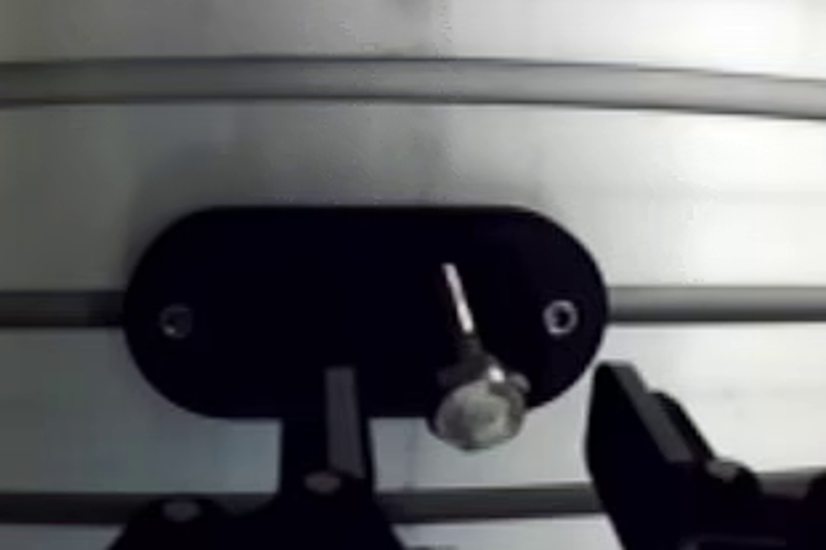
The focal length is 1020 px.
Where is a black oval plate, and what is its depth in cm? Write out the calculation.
Location: (245, 317)
Edge pixels: (120, 312), (606, 312)
Apparent size = 606 - 120 = 486 px
True size ≈ 10.5 cm
Depth = focal length * true size / apparent size = 1020 * 10.5 / 486 = 22.0 cm
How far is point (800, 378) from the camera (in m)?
0.235
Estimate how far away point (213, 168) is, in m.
0.215
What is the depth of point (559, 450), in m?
0.237
